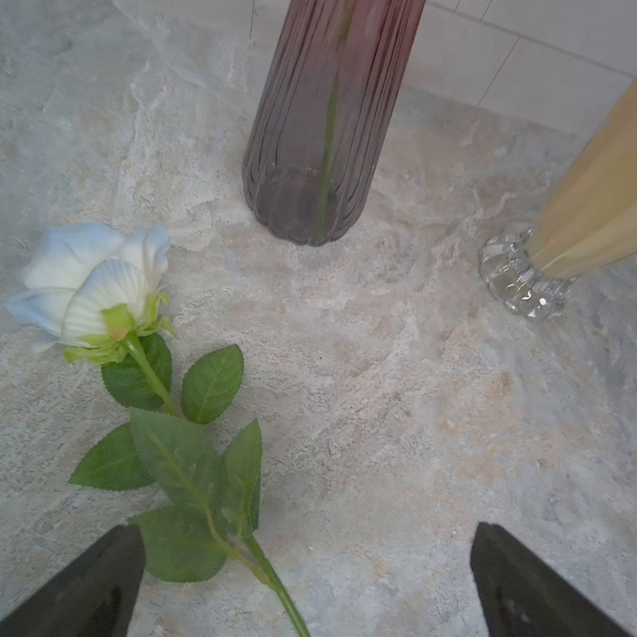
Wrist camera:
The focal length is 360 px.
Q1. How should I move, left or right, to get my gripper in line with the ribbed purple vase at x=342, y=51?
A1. right

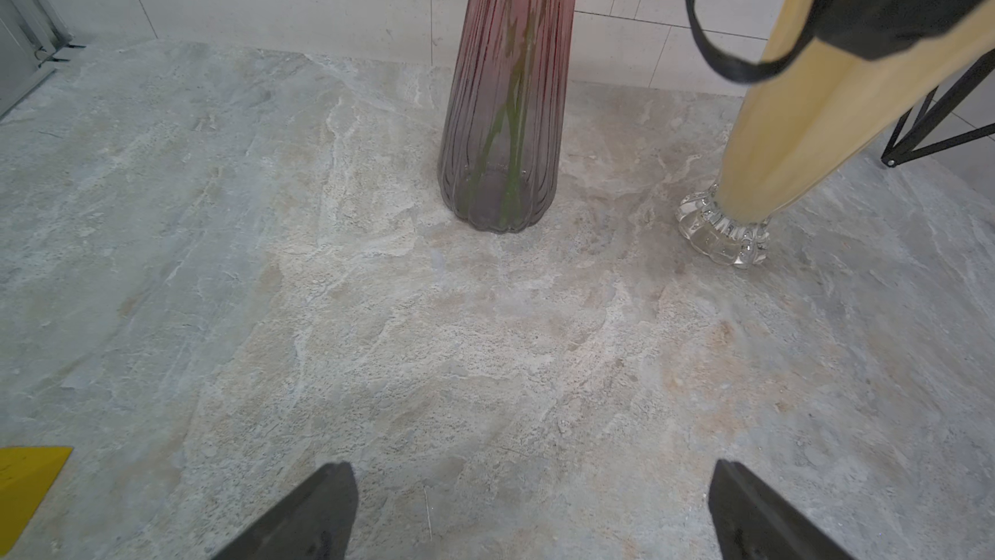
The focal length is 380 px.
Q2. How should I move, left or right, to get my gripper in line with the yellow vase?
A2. right

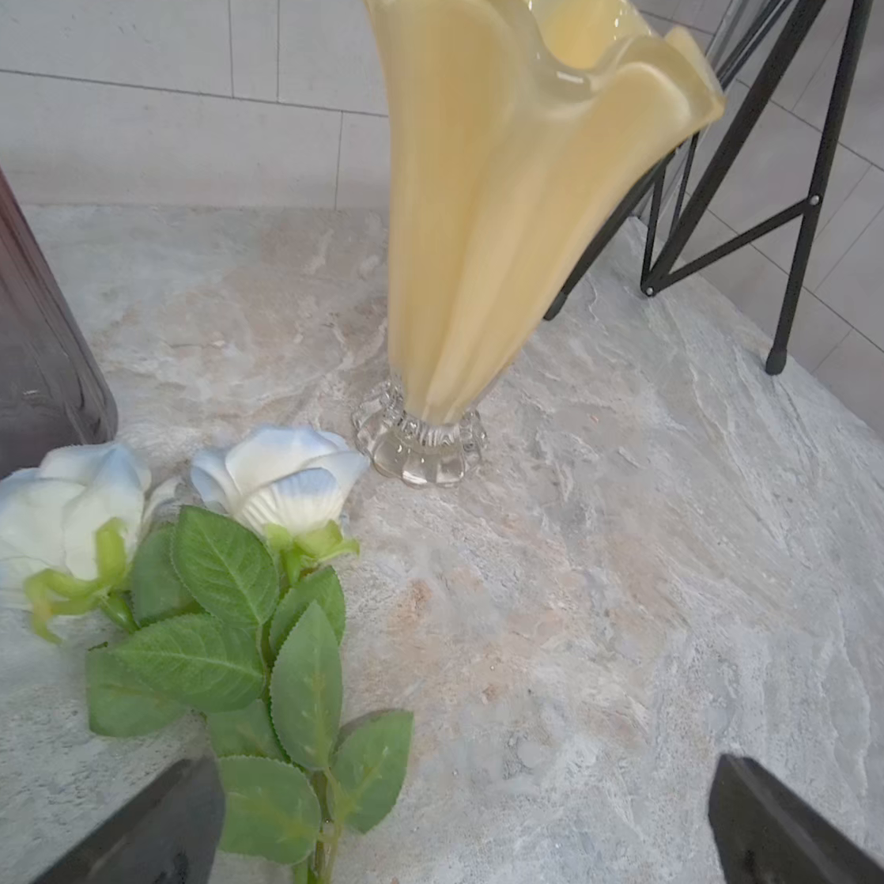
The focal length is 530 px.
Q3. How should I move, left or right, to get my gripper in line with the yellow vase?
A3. right

